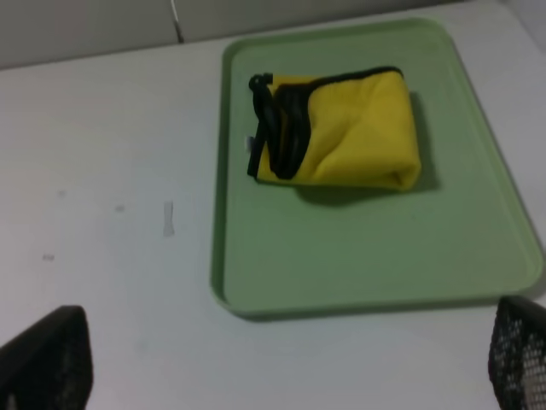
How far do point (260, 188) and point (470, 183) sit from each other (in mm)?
199

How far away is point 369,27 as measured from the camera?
25.65 inches

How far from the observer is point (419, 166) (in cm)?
47.2

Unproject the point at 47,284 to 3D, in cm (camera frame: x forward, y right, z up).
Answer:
(45.4, -19.7, -6.8)

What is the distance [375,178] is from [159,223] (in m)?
0.21

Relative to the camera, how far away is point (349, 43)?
647 mm

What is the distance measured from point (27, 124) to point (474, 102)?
491 millimetres

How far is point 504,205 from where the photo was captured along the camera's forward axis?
47.6 centimetres

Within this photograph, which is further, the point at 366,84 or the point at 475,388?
the point at 366,84

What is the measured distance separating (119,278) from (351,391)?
216mm

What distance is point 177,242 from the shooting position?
0.47 meters

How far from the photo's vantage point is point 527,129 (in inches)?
21.00

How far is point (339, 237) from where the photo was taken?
1.525 feet

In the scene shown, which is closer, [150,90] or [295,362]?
[295,362]

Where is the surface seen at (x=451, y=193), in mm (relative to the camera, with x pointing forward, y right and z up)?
(487, 165, 12)

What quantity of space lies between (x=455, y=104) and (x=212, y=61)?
0.29 m

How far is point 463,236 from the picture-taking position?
1.498ft

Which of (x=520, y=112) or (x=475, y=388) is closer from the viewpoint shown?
(x=475, y=388)

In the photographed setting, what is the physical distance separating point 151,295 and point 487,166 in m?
0.34

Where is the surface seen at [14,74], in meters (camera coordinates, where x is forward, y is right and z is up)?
(0.651, -0.323, 0.162)

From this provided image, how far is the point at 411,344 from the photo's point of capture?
399 millimetres
